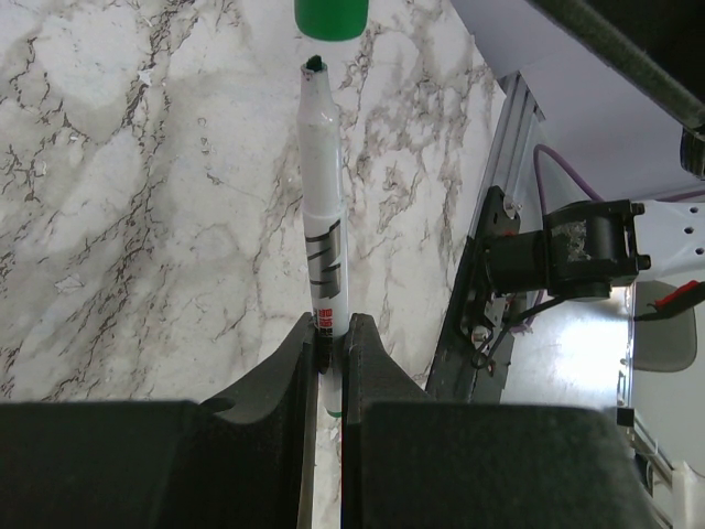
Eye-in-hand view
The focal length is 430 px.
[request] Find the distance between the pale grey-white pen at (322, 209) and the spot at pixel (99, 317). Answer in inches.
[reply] 6.8
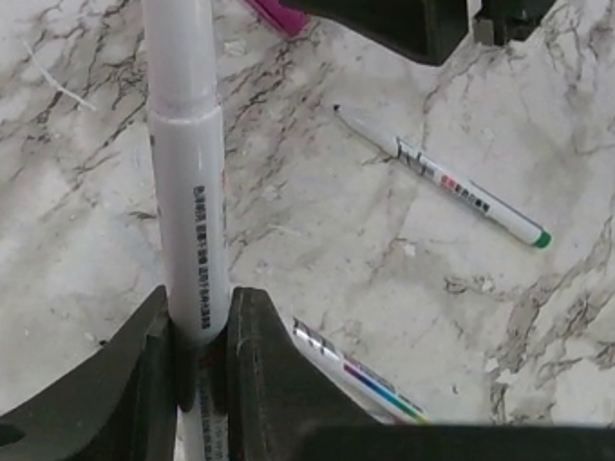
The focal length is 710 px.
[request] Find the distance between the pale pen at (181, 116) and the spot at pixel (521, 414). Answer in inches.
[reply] 11.9
